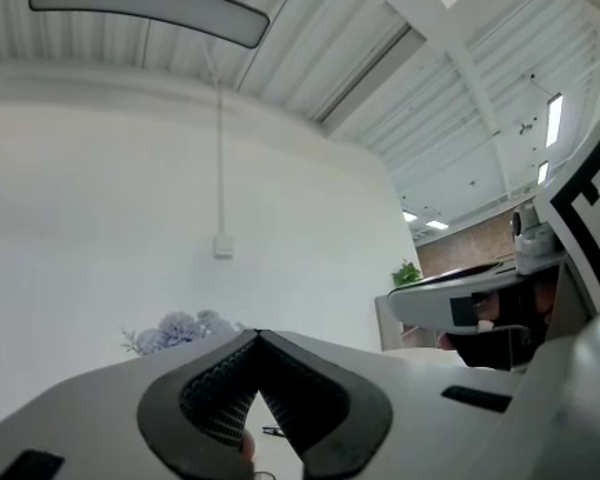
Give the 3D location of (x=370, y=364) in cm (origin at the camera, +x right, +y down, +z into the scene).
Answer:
(2.7, 4.6, 7.2)

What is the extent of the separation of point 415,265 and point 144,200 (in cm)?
228.7

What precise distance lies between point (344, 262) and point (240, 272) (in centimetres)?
70.6

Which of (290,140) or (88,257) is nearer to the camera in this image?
(88,257)

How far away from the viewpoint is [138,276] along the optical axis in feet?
2.08

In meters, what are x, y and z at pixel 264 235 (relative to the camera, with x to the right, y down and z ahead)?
(-0.181, -0.024, 1.048)

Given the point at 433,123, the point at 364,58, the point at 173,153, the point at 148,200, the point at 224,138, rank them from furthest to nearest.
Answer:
the point at 433,123
the point at 364,58
the point at 224,138
the point at 173,153
the point at 148,200

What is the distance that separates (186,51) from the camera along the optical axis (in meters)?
0.94

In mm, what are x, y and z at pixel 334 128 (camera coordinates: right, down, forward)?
(335, -986, 1741)

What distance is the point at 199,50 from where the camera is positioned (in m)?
0.97

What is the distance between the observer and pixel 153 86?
0.91 metres

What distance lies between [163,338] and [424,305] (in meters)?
0.31

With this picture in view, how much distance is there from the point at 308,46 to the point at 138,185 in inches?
56.36

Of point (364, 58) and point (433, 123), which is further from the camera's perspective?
point (433, 123)

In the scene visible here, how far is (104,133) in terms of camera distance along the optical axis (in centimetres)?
66.1

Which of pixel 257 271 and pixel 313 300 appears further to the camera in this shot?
pixel 313 300

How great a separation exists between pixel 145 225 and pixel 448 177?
4.44 m

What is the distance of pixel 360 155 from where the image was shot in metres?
2.14

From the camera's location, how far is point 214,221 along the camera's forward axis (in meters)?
0.91

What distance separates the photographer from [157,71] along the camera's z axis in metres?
0.96

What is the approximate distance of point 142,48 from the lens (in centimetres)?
79.3

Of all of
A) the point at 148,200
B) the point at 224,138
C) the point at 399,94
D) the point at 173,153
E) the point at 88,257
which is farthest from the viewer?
the point at 399,94

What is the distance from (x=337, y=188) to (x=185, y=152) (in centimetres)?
112.2
